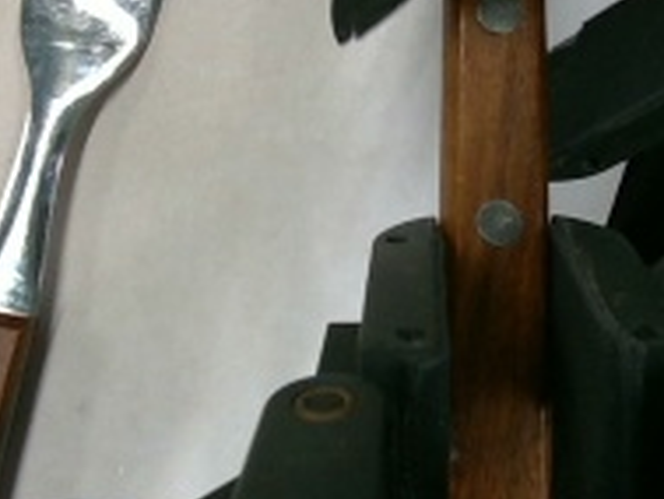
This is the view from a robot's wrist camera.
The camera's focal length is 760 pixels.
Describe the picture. A dark gripper holds a brown wooden handle with round metal rivets above a pale surface, with part of a shiny metal utensil at the left.
Roughly how far is point (514, 279) from the spot seen at (19, 230) in the actual scene? (Unit: m) No need to be exact. Around 0.10m.
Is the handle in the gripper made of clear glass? No, it looks like brown wood.
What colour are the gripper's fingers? The gripper's fingers are black.
Identify whichever of the spot seen at (19, 230) and the spot seen at (493, 124) lies farther from the camera. It would be the spot seen at (19, 230).
